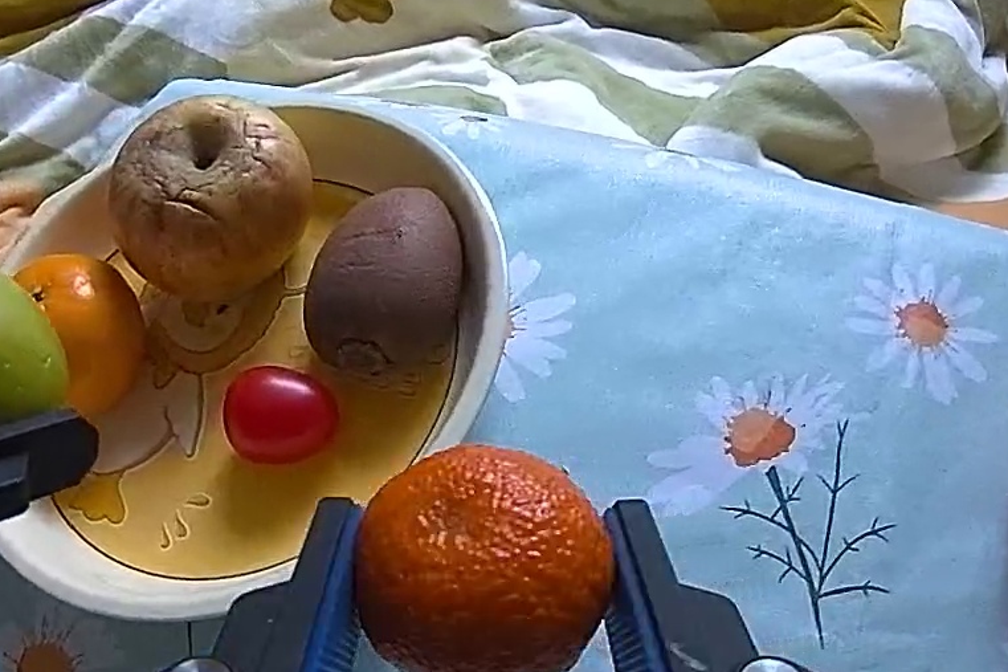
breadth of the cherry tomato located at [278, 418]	3.5 centimeters
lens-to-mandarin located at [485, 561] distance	9.7 centimeters
